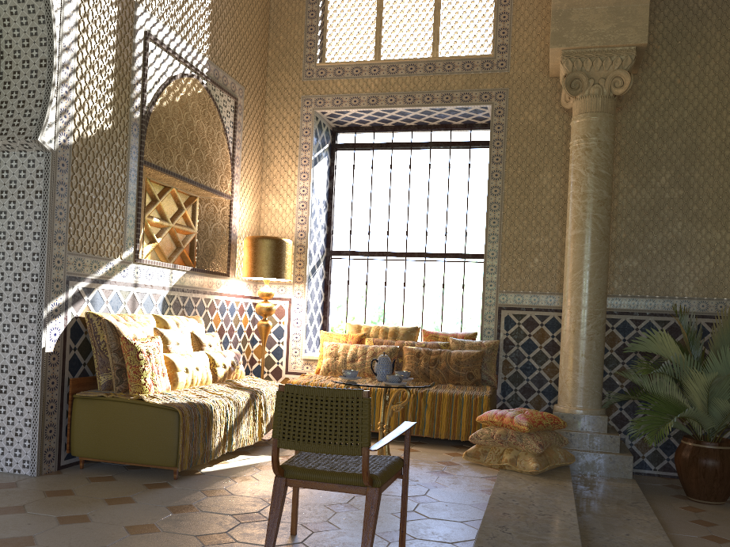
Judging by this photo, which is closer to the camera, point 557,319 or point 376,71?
point 557,319

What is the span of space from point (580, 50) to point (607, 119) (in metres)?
0.97

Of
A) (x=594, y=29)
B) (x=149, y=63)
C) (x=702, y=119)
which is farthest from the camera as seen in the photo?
(x=702, y=119)

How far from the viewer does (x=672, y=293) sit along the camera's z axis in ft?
32.5

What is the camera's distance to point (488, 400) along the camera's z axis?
912 centimetres

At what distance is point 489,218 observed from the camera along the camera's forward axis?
1063cm

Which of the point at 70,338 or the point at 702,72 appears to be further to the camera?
the point at 702,72

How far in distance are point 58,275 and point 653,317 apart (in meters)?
7.75

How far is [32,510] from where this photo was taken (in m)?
5.43

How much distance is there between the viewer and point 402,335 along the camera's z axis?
415 inches

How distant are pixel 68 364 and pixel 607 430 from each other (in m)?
6.78

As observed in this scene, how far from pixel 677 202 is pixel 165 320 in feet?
23.5

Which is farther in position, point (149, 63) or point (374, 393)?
point (374, 393)

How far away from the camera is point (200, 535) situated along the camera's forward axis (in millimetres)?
5037

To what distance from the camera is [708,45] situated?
10050 mm

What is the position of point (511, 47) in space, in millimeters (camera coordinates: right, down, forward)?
(2195, -3373, 10748)

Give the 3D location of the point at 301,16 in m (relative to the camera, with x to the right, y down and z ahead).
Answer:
(-1.03, -4.15, 11.66)

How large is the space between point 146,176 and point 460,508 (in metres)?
5.52

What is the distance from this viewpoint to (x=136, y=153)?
26.7ft

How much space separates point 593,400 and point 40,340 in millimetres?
6718

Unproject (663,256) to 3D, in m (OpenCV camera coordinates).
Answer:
(4.21, -0.23, 9.96)

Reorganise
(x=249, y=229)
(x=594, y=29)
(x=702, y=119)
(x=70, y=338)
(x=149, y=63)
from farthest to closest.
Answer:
(x=249, y=229), (x=702, y=119), (x=594, y=29), (x=149, y=63), (x=70, y=338)

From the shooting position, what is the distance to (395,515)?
5.81 m
